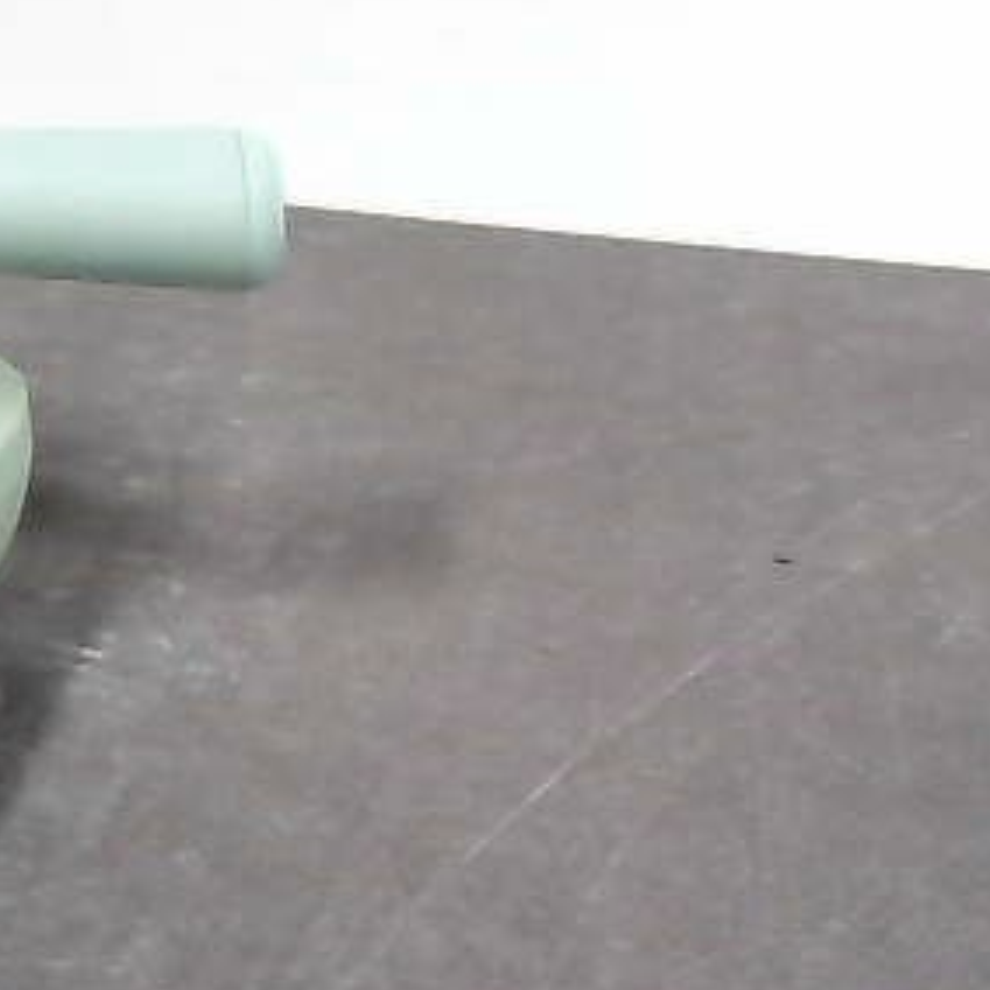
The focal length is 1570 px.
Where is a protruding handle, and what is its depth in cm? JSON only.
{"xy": [180, 204], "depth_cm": 31.3}
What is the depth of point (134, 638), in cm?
38.7
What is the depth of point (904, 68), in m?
0.643
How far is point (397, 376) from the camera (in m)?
0.542
